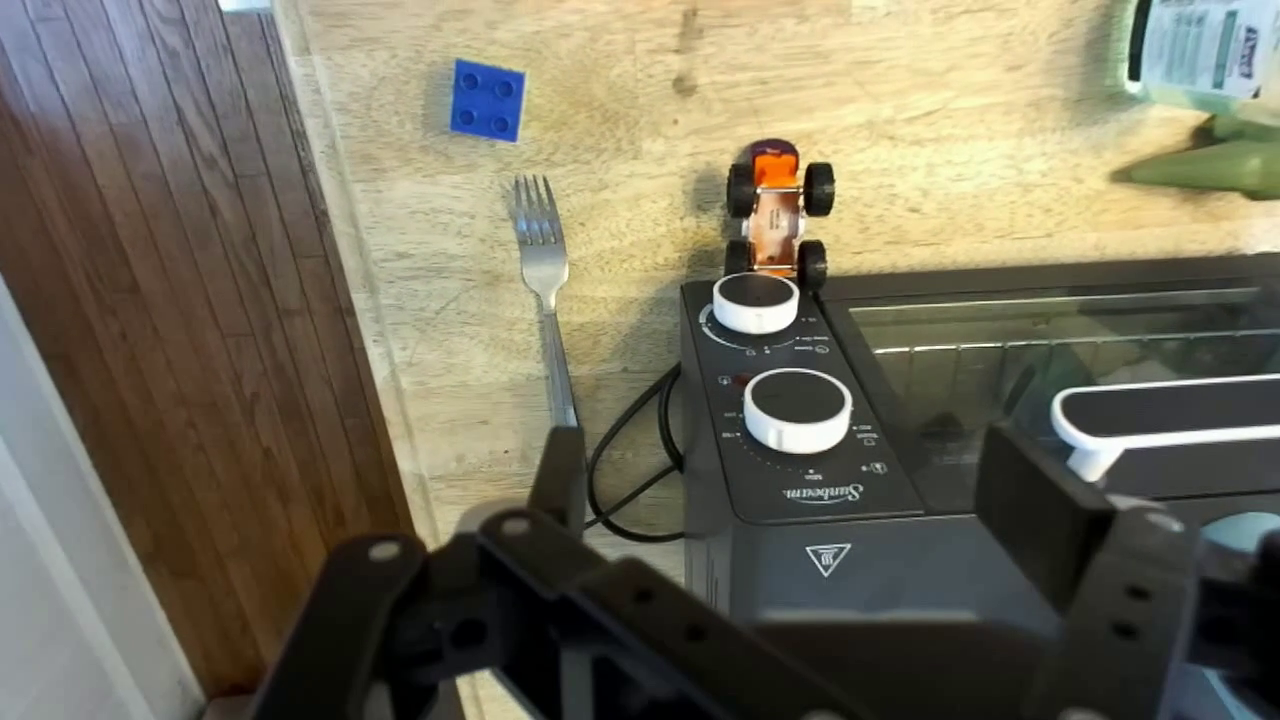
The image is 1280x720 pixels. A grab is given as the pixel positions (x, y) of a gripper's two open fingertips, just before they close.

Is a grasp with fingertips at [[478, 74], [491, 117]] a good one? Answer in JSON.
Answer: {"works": false, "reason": "too_narrow"}

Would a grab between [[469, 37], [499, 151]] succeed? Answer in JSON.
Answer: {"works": true}

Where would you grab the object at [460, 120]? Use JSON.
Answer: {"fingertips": [[439, 83], [547, 105]]}

